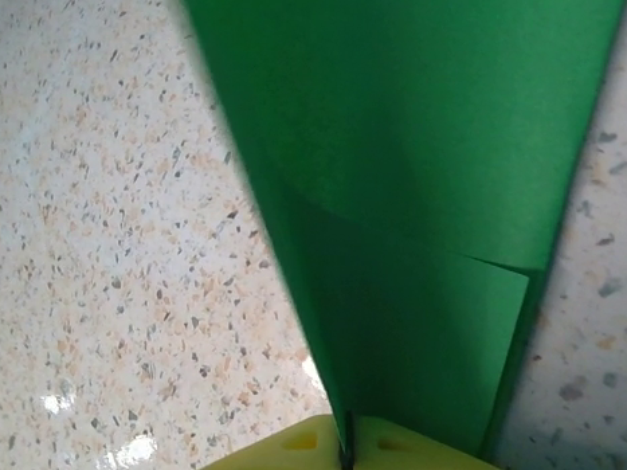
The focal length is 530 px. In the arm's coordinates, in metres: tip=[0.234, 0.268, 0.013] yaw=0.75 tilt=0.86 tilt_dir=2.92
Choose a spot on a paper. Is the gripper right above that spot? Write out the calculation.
Paper: at (407, 151)
Spot straight below the gripper: (367, 440)
Gap right in the image ≈ 0.012 m
Gap up in the image ≈ 0.054 m
Image right, in the arm's axes = (cos(yaw), sin(yaw)) = (cos(0.75), sin(0.75)) = (0.732, 0.682)
Image up, in the arm's axes = (-sin(yaw), cos(yaw)) = (-0.682, 0.732)
Move = gap right * image right + gap up * image up = 0.012 * (0.732, 0.682) + 0.054 * (-0.682, 0.732) = (-0.028, 0.048) m
Goal = tip + move = (0.234, 0.268) + (-0.028, 0.048) = (0.206, 0.316) m
Length of the move = sqrt((-0.028)^2 + 0.048^2) = 0.056 m
Lined up (within 0.02 m)? 0.056 >= 0.02, so no
